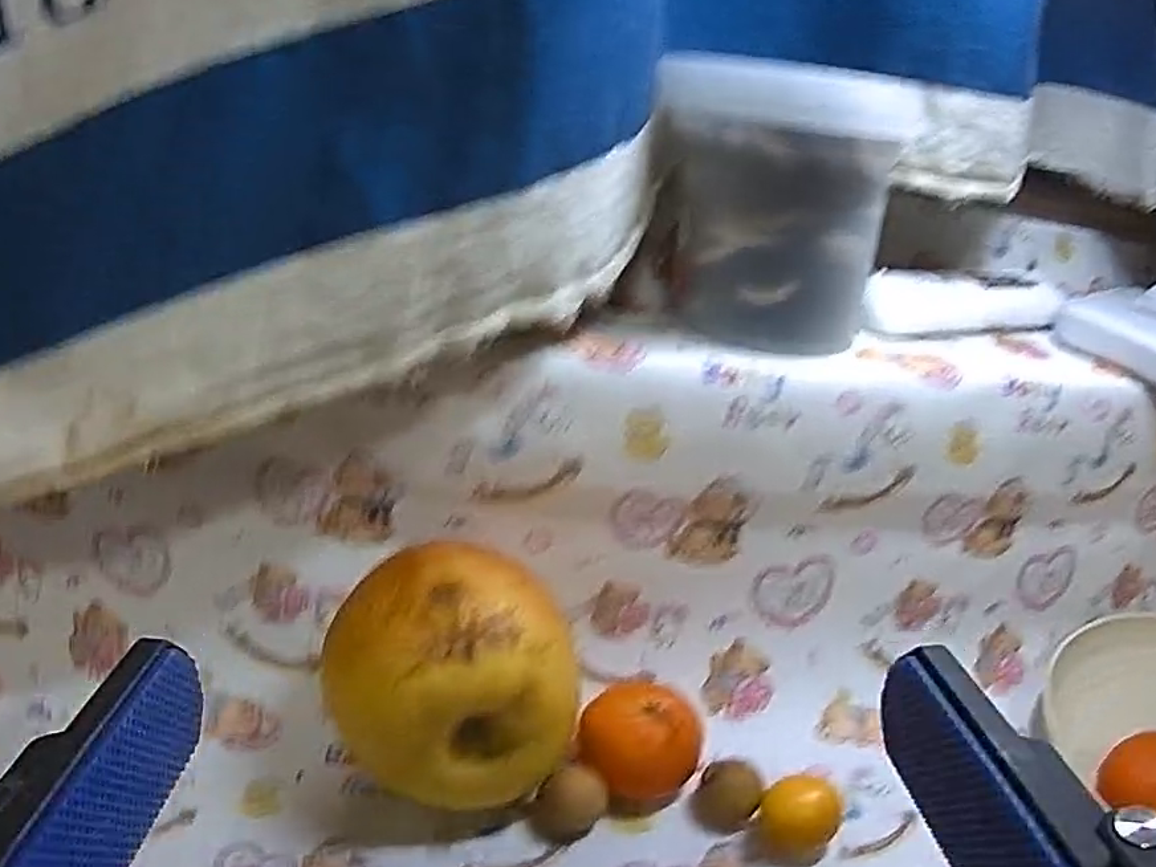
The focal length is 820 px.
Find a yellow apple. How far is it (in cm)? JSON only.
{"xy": [447, 666], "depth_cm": 23.1}
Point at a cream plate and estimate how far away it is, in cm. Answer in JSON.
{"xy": [1124, 672], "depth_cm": 30.6}
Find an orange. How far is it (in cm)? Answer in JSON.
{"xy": [639, 732], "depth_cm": 26.2}
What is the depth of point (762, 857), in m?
0.244
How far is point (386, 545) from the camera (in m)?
0.301
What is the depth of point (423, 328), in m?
0.243
